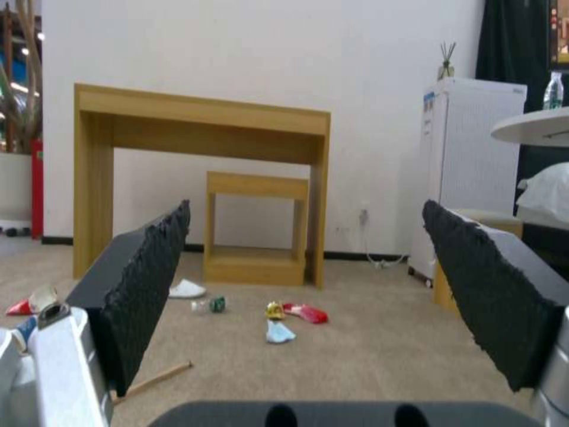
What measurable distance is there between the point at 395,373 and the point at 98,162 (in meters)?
1.71

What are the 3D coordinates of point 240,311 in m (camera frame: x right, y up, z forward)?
(-0.197, -0.340, 1.309)

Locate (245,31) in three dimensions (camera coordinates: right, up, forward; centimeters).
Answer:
(-28.4, 100.1, 211.7)

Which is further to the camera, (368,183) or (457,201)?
(368,183)

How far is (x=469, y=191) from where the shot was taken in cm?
177.3

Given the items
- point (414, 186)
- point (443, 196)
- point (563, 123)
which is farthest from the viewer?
point (414, 186)

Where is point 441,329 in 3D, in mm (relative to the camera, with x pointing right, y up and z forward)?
(726, -405, 1303)

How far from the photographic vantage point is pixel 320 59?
7.220ft

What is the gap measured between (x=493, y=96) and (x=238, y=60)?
1.70m

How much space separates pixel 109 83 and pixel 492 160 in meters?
2.59

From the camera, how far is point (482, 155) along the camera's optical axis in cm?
176.0

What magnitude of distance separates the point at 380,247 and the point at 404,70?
3.565 ft

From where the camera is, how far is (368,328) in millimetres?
1251

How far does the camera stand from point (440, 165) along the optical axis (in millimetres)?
1767

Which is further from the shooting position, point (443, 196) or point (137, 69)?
point (137, 69)

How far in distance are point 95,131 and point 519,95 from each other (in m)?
2.52

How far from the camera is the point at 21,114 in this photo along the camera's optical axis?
2265mm

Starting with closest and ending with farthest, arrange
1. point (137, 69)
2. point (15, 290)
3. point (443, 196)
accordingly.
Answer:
point (15, 290) → point (443, 196) → point (137, 69)

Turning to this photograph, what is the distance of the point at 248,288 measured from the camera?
1.56 m

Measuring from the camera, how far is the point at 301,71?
2188mm

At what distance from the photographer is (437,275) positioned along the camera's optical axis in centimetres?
159.0

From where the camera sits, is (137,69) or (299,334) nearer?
(299,334)

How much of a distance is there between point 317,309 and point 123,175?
160.9 centimetres
